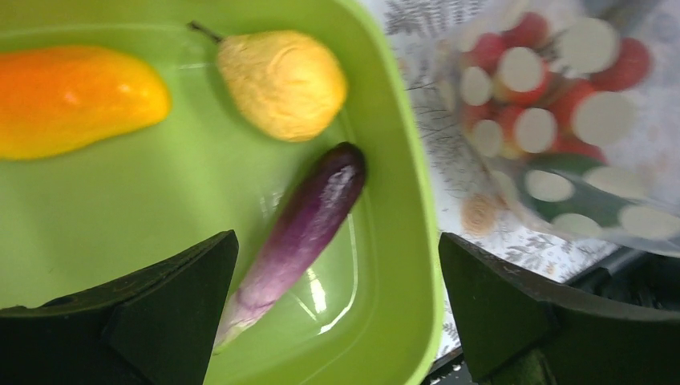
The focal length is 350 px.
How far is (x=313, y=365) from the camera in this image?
25.8 cm

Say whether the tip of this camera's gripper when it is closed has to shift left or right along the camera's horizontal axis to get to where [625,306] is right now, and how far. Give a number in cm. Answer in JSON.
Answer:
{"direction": "right", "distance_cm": 6.2}

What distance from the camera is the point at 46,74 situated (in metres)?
0.19

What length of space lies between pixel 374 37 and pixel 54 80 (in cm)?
18.6

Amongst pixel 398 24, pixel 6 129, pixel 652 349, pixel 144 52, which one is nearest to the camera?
pixel 652 349

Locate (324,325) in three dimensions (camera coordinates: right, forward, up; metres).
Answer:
(-0.014, 0.279, -0.105)

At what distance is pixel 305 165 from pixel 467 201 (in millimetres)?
164

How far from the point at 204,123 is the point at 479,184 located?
0.841 ft

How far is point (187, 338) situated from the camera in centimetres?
10.2

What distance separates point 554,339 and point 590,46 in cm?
19.1

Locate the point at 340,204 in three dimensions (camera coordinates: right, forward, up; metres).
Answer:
(-0.001, 0.244, -0.006)

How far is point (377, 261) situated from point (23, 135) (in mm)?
242

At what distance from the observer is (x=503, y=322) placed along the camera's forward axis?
0.296 ft

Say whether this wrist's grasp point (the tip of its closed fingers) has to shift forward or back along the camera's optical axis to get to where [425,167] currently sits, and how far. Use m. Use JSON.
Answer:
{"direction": "forward", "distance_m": 0.078}

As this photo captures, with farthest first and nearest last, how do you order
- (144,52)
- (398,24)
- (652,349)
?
1. (398,24)
2. (144,52)
3. (652,349)

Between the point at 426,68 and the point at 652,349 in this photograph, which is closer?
the point at 652,349

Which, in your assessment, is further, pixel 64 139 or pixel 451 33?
pixel 451 33

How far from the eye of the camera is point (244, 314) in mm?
232

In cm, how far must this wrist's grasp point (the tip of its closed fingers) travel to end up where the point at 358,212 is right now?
13.9

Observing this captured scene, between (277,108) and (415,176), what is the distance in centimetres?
9.9

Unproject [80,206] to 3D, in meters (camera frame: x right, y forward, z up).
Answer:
(-0.175, 0.229, -0.007)

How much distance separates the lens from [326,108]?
0.23 m

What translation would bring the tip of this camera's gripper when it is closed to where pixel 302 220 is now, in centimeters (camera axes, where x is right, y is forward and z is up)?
(-2.5, 9.0, 0.2)

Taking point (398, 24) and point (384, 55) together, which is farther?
point (398, 24)

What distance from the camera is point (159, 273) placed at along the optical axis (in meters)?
0.09

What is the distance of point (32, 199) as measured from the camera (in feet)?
0.72

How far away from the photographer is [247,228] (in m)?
0.26
